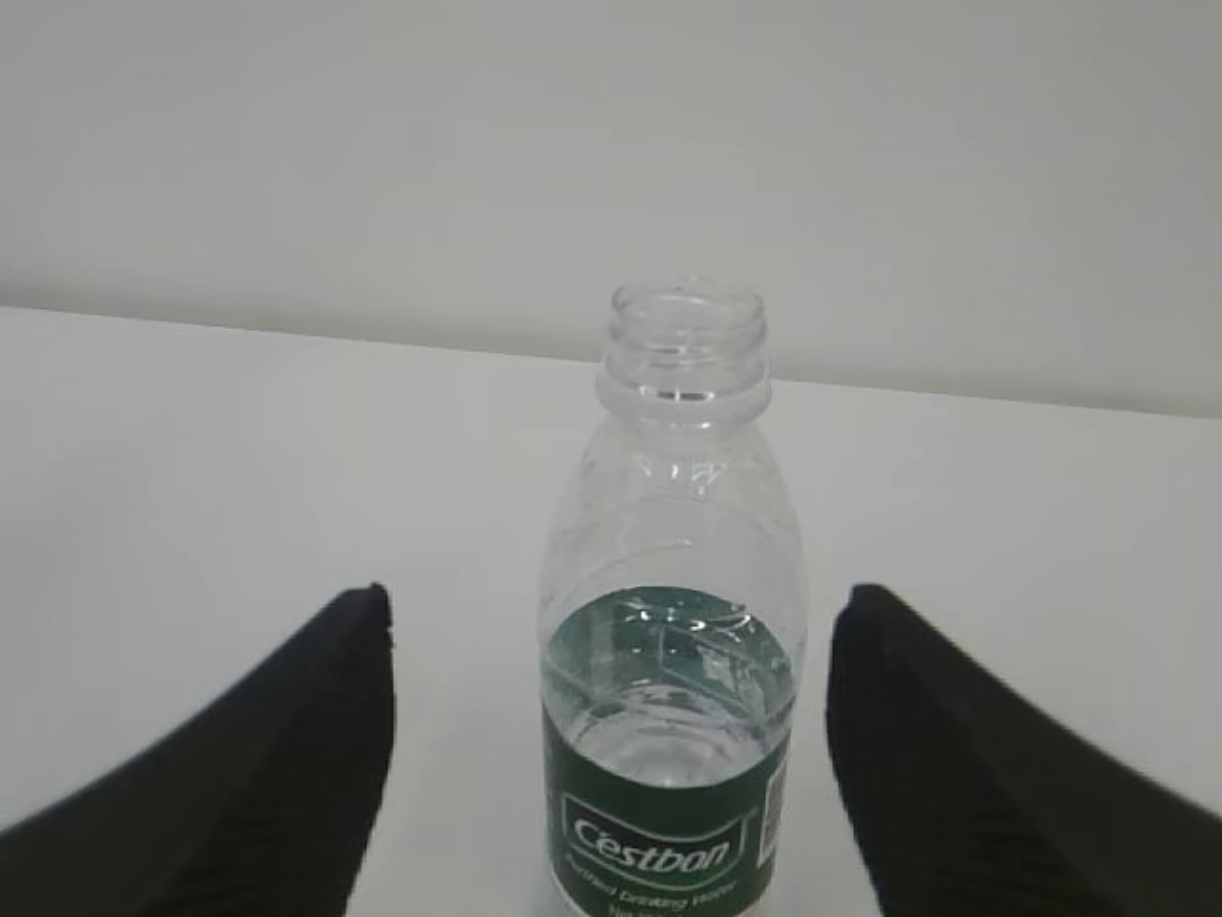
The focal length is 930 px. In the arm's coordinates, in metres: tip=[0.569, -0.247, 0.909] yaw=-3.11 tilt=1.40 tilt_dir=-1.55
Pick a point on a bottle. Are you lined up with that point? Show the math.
Bottle: pixel (667, 765)
Going straight down, the gripper lands: below the image
Error right in the image ≈ 0.014 m
Error up in the image ≈ 0.029 m
Image right, in the arm's axes = (cos(yaw), sin(yaw)) = (cos(-3.11), sin(-3.11)) = (-1.000, -0.032)
Image up, in the arm's axes = (-sin(yaw), cos(yaw)) = (0.032, -1.000)
Move = error right · image right + error up · image up = 0.014 · (-1.000, -0.032) + 0.029 · (0.032, -1.000) = (-0.013, -0.029) m
Goal = tip + move = (0.569, -0.247) + (-0.013, -0.029) = (0.556, -0.276) m
Length of the move = √((-0.013)² + (-0.029)²) = 0.032 m
Lined up (within 0.02 m)? 0.032 ≥ 0.02, so no
